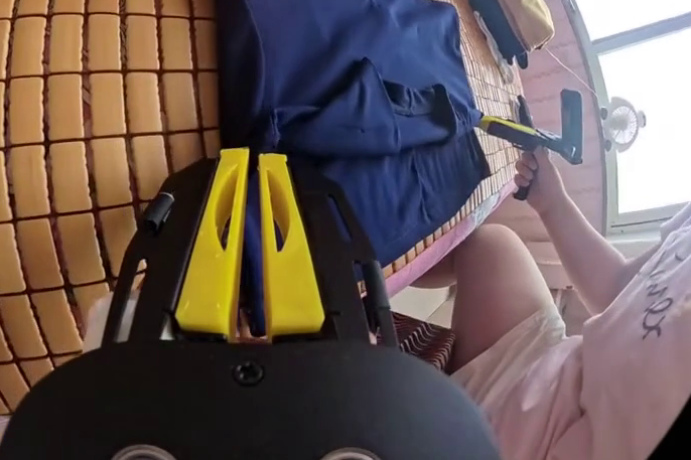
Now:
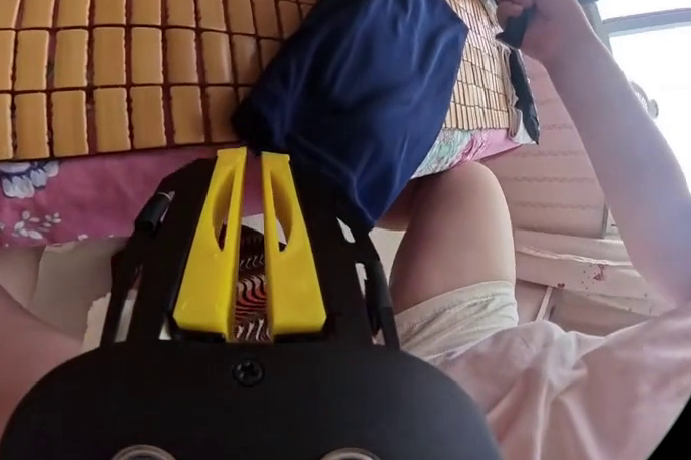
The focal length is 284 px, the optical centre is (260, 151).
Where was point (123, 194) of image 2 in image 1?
hidden
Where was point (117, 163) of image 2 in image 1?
hidden
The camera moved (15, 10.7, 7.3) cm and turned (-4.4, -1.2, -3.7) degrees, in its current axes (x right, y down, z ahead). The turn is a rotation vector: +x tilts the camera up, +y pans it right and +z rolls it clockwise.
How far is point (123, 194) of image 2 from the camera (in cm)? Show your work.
Match in image 1: hidden, so can't triangulate
Depth ≈ 15.2 cm
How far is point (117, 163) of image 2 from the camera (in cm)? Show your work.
Match in image 1: hidden, so can't triangulate
Depth ≈ 14.6 cm
